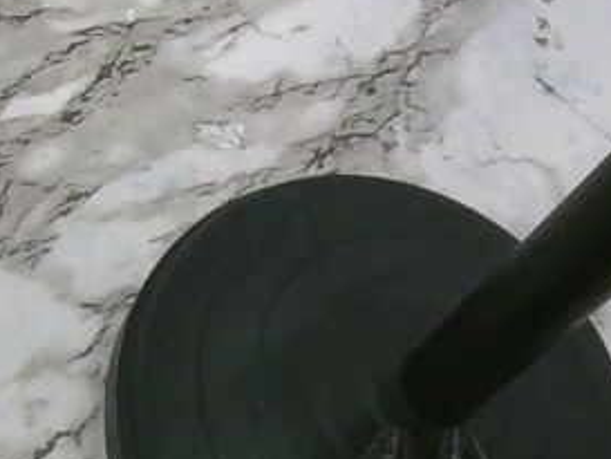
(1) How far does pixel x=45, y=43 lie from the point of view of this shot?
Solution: 0.209m.
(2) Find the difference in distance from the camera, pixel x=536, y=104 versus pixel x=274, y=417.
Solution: 0.093m.
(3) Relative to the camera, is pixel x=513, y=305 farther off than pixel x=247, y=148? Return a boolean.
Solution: False
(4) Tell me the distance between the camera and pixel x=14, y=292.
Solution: 0.180m.
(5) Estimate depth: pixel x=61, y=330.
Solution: 0.179m.
